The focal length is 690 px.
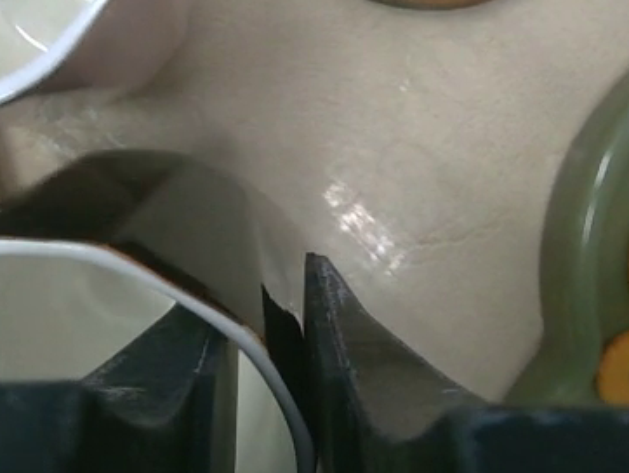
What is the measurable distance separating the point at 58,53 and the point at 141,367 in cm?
4.5

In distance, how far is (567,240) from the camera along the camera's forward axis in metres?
0.209

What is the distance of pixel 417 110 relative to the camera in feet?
0.687

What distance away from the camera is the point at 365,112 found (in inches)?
8.21

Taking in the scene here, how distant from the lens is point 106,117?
203mm

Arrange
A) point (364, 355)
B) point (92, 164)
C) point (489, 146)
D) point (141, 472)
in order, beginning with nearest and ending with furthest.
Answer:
point (141, 472) → point (364, 355) → point (92, 164) → point (489, 146)

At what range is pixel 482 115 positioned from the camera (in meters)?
0.211

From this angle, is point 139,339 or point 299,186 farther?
point 299,186

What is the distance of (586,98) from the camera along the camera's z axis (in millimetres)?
212

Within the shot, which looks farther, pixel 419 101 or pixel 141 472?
pixel 419 101

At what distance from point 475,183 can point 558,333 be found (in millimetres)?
52

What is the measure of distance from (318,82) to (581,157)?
82mm

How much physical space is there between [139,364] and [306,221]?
12.9 cm

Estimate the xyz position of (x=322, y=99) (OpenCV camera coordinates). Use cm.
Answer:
(0.2, -4.2, 20.7)

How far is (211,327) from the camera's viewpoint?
0.333 feet

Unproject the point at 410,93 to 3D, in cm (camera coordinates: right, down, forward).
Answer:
(2.9, -4.4, 20.8)

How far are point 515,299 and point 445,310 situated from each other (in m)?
0.022

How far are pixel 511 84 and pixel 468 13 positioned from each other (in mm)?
26

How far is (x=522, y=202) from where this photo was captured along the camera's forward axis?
8.51 inches

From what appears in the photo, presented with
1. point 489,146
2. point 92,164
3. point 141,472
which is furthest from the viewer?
point 489,146

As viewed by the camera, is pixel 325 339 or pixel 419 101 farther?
pixel 419 101

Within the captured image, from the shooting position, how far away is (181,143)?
0.205m

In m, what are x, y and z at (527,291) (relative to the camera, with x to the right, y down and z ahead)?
(0.067, 0.017, 0.220)
